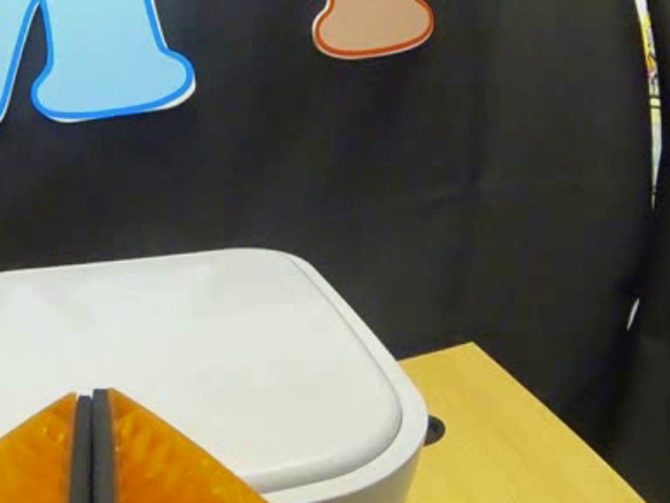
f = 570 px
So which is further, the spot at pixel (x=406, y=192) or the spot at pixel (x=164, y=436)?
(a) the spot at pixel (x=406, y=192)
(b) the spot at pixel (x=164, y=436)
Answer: a
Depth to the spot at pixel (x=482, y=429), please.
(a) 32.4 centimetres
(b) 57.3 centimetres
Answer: b
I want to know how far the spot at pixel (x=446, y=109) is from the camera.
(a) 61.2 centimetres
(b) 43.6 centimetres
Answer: a
